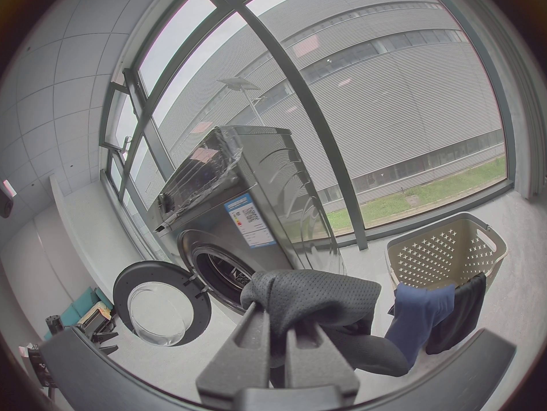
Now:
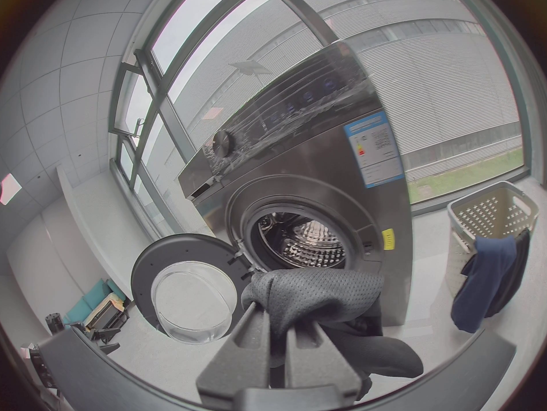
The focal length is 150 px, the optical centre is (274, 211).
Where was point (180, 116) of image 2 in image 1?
[164, 139]
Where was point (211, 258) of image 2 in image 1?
[171, 281]
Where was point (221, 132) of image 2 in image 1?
[162, 195]
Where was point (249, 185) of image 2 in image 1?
[186, 232]
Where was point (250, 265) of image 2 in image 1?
[204, 286]
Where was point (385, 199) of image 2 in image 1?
[267, 256]
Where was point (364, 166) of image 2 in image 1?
[244, 233]
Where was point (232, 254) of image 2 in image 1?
[187, 278]
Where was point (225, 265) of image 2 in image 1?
[181, 286]
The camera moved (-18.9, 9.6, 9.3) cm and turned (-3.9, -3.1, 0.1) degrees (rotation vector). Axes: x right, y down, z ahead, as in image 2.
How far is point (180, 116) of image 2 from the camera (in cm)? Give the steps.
In image 1: (164, 139)
Lens distortion: too large to triangulate
Depth ≈ 125.0 cm
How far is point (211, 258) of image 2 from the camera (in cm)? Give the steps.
In image 1: (171, 281)
Lens distortion: too large to triangulate
Depth ≈ 44.7 cm
